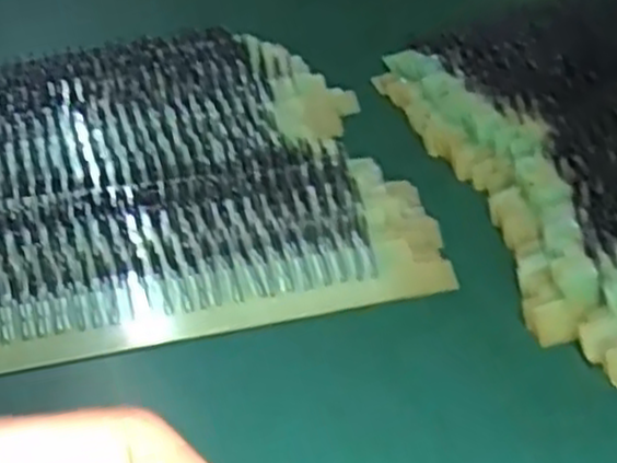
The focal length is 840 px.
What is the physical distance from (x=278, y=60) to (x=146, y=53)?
0.088 metres

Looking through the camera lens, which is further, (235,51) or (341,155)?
(235,51)

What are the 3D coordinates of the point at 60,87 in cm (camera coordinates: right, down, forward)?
(-15.6, -9.1, 51.6)

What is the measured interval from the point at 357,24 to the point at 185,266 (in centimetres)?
124.7

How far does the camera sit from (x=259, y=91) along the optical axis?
0.517 metres

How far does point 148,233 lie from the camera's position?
0.415 metres

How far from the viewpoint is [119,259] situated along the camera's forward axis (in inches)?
15.82

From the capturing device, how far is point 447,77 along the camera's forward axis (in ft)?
1.701

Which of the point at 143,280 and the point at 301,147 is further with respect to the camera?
the point at 301,147

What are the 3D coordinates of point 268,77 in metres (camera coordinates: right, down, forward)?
(-0.025, -0.095, 0.522)

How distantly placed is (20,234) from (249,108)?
164 millimetres

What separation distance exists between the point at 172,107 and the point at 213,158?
0.175ft

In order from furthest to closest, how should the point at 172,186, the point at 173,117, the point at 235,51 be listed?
1. the point at 235,51
2. the point at 173,117
3. the point at 172,186

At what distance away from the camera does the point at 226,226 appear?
421 mm

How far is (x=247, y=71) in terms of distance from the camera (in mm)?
524

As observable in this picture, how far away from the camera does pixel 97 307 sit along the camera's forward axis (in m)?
0.387

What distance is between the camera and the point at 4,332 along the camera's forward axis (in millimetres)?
376

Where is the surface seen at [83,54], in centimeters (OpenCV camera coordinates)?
(-14.6, -11.6, 53.7)

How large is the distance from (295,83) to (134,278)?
184 mm

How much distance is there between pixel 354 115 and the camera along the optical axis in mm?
533

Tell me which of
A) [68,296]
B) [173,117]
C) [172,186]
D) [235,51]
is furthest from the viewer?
[235,51]

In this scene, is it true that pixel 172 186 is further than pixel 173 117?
No

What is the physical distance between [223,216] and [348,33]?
124.5 cm
